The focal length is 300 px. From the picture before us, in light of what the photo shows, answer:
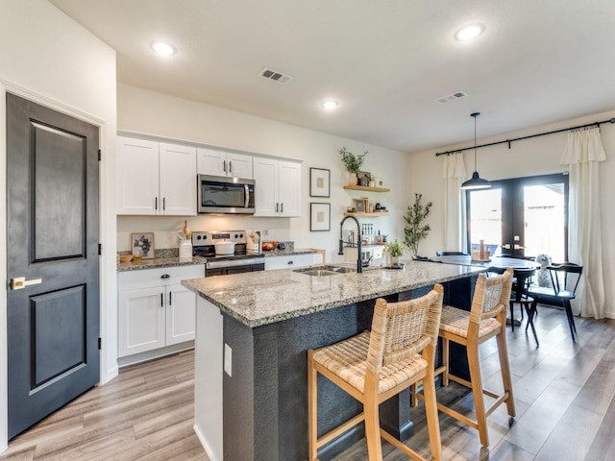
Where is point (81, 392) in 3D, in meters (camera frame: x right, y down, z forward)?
(-1.81, 1.29, 2.36)

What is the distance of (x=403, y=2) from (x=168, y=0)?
5.45ft

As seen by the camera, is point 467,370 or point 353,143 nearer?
point 467,370

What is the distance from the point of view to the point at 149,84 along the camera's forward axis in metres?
3.32

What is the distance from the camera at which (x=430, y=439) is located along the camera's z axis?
1.52 metres

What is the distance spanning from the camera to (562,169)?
4.57 m

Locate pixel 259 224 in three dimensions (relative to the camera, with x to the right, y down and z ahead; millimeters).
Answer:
(-702, -92, 4367)

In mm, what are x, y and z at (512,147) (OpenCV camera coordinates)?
(3521, -1427, 5082)

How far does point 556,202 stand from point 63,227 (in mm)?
6303

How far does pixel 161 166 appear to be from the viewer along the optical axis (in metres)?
3.25

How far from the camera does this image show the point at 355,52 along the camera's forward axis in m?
2.71

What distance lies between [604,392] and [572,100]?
3423 mm

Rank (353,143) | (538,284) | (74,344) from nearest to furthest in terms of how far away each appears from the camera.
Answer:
(74,344), (538,284), (353,143)

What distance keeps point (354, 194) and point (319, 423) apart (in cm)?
436

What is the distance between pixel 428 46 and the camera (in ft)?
8.59

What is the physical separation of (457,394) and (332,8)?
121 inches

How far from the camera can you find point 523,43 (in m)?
2.57

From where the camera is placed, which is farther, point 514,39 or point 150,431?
point 514,39

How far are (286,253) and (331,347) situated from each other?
8.05ft

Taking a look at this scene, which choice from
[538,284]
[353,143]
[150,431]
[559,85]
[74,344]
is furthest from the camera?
[353,143]

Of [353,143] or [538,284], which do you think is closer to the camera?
[538,284]

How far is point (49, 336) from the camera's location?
2143 mm

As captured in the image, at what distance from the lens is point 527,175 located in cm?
492
